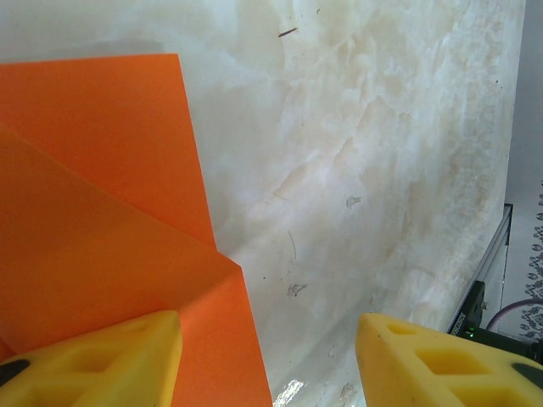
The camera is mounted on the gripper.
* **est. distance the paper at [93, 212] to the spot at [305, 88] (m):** 0.087
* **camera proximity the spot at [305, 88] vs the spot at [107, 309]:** spot at [107, 309]
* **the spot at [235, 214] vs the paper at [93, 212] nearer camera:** paper at [93, 212]
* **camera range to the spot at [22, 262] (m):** 0.067
